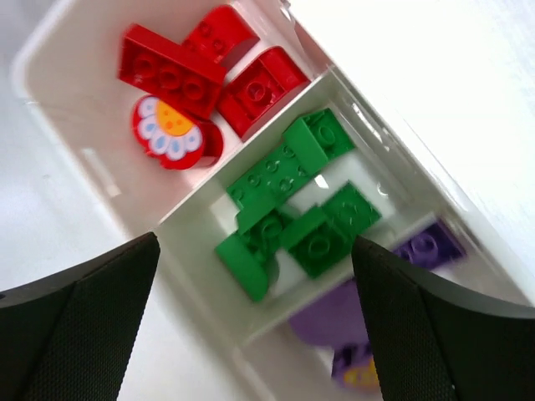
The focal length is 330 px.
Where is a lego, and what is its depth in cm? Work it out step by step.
Pixel: (160, 67)
Opposite edges: (122, 49), (218, 97)
Apparent size = √((218 − 122)² + (97 − 49)²) = 107 px
Actual size ≈ 6.5 cm
Depth = focal length × actual size ÷ apparent size = 330 × 6.5 ÷ 107 = 20.0 cm
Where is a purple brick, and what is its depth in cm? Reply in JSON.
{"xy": [433, 248], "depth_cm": 18.5}
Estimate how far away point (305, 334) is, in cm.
21.1
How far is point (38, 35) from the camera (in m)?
0.177
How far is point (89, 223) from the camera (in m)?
0.298
